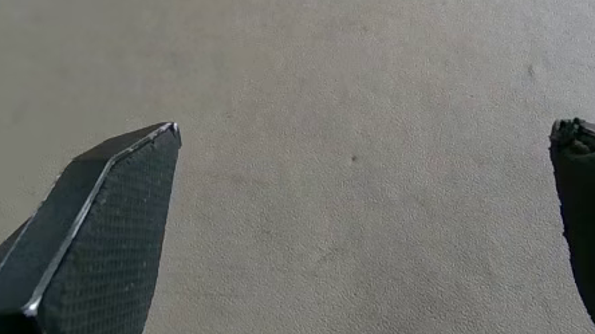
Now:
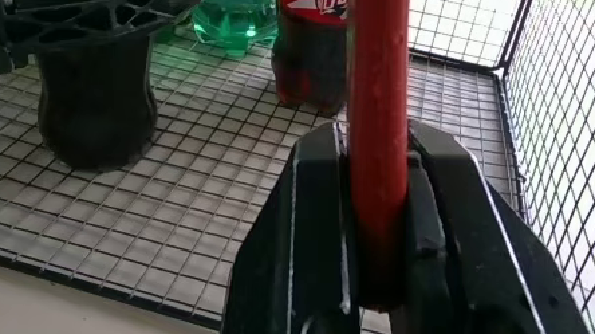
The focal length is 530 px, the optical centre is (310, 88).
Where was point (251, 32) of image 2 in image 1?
out of view
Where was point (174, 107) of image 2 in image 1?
out of view
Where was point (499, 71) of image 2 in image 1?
out of view
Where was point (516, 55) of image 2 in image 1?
out of view
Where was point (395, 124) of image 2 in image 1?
moved
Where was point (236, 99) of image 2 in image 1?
out of view
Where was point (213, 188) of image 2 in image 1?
out of view
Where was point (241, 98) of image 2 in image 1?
out of view
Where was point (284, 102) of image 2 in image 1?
out of view
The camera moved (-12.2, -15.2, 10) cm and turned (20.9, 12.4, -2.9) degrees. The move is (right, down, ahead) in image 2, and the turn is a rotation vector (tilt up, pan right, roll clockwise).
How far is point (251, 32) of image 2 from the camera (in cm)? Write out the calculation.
In image 1: out of view, so can't triangulate
Depth ~ 36.4 cm
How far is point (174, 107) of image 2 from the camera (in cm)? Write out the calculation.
In image 1: out of view, so can't triangulate
Depth ~ 31.2 cm
